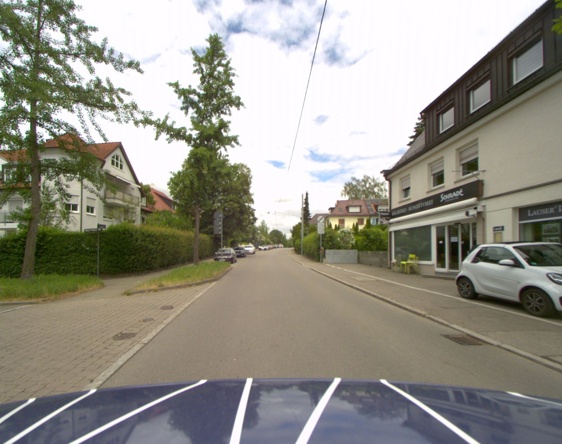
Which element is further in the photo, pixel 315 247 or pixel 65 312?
pixel 315 247

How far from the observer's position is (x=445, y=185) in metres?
13.2

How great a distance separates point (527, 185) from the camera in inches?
377

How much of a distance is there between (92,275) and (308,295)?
430 inches

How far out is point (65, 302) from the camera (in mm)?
7087

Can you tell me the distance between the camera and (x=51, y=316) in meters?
5.59

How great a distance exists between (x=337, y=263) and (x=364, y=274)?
722 cm

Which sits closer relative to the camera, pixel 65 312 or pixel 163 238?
pixel 65 312

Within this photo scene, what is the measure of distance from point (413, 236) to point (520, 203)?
29646 mm

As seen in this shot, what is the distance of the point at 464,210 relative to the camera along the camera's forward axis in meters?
11.7

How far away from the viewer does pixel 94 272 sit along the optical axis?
12.0m

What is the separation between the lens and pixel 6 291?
647cm

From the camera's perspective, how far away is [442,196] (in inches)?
526

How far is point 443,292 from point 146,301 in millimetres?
10155

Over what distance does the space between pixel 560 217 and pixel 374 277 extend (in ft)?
24.5

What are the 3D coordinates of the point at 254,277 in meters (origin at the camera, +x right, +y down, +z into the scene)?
(-1.51, 3.01, 13.64)

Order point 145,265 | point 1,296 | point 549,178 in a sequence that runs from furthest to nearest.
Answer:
point 145,265
point 549,178
point 1,296

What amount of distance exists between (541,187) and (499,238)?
80.2 inches

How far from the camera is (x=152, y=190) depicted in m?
44.4

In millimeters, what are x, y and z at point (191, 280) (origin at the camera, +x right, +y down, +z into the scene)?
(-3791, 2453, 10327)

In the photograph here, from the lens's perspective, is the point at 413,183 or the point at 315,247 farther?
the point at 315,247

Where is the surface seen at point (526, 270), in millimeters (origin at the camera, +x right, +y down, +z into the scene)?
(5275, 1093, 6298)

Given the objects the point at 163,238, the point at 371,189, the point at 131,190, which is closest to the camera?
the point at 163,238
